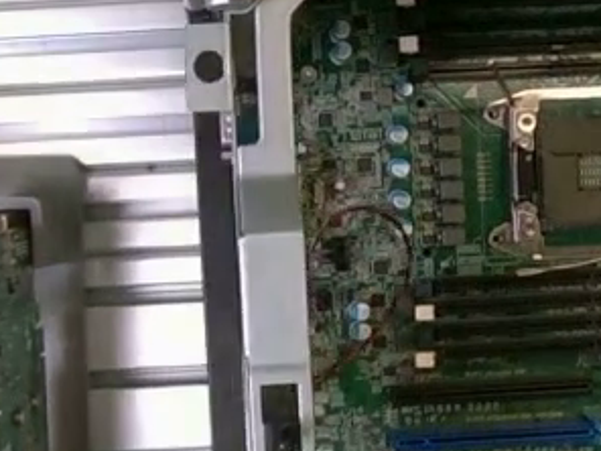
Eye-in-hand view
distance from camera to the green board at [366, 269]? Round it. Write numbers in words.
thirty-six centimetres

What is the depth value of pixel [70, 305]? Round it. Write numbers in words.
thirty-seven centimetres

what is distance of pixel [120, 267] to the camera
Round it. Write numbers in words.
thirty-seven centimetres

